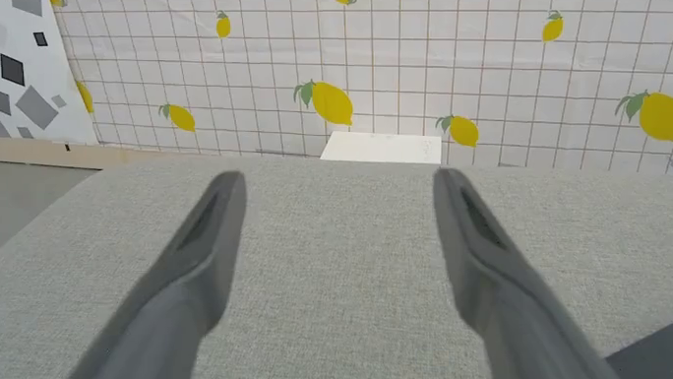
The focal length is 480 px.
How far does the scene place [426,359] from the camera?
25.2 cm

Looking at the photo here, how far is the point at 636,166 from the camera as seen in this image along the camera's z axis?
0.912 meters

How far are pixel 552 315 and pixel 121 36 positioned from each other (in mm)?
1068

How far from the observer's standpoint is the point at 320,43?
902 mm

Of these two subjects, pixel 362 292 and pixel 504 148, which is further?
pixel 504 148

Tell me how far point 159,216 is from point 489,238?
0.339 meters

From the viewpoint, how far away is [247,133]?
104.4 cm

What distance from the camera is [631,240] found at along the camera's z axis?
1.069 feet

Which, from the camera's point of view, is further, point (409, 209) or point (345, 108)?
point (345, 108)

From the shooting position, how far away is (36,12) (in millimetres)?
969

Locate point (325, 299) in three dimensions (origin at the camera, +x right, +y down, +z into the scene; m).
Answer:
(-0.007, 0.065, 0.292)

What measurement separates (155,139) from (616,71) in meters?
0.945

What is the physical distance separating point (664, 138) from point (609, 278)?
73.4cm

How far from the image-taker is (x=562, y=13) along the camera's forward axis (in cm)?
79.6

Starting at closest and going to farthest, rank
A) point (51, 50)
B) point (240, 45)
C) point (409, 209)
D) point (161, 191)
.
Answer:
point (409, 209)
point (161, 191)
point (240, 45)
point (51, 50)

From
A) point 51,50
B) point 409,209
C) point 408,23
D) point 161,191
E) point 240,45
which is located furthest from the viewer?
point 51,50

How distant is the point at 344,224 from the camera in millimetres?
358

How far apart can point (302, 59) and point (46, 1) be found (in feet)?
1.824

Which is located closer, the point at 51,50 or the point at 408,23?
the point at 408,23

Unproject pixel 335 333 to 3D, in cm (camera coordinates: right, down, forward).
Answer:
(-0.1, 7.8, 27.1)

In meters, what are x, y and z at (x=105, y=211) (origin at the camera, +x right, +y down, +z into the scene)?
(-0.199, 0.018, 0.410)

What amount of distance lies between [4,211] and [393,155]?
0.872 m

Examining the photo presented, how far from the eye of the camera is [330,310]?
0.285 m
